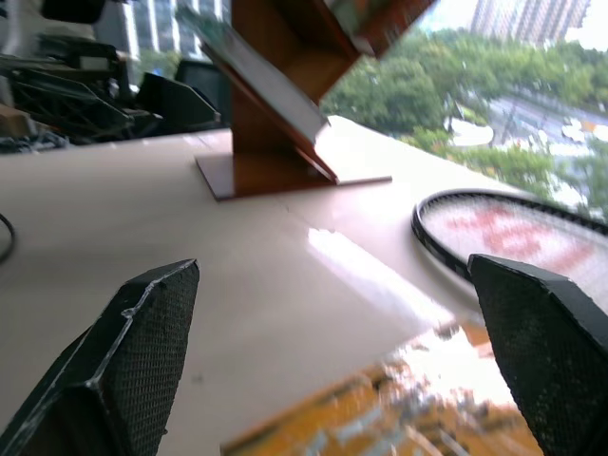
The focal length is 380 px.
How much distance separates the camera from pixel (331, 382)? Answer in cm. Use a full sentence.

In camera coordinates, pixel (331, 382) has a depth of 23.4 centimetres.

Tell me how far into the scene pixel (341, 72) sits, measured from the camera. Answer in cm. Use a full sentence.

The distance from the camera to pixel (341, 72) is 47.5 centimetres.

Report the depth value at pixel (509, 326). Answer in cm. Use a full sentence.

From the viewpoint of this photo, pixel (509, 326) is 8.2 centimetres away.

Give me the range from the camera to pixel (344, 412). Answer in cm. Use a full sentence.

Pixel (344, 412) sits 20.1 centimetres from the camera.

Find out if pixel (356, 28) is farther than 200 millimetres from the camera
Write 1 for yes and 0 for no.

1

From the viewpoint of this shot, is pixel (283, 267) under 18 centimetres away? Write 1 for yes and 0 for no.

0

